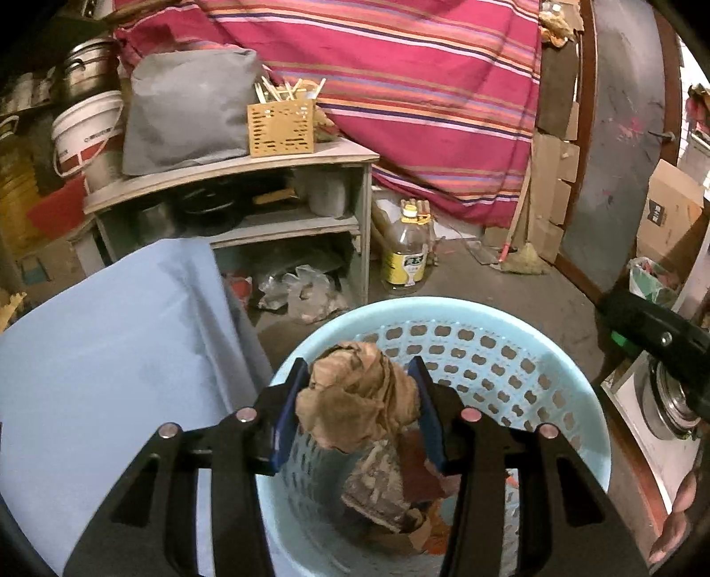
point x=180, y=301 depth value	0.25 m
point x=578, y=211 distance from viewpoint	1.03 m
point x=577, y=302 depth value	1.04 m
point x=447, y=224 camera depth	1.31 m
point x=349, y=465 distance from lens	0.21 m
